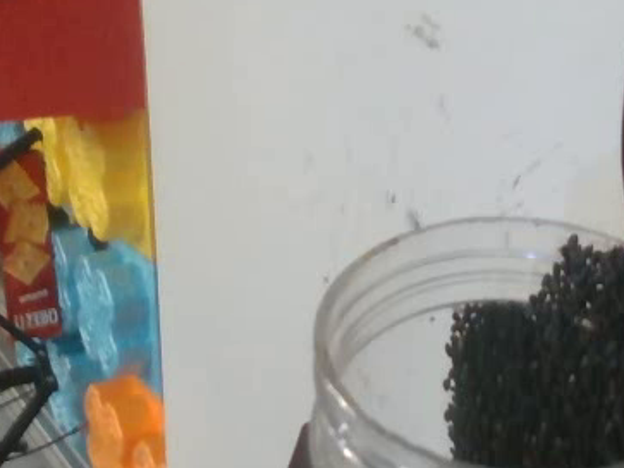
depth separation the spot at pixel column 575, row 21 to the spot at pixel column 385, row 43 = 9.4 cm.
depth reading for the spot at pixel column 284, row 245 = 55.3 cm.
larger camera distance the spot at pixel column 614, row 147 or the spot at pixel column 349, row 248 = The spot at pixel column 349, row 248.
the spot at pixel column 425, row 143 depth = 43.3 cm.
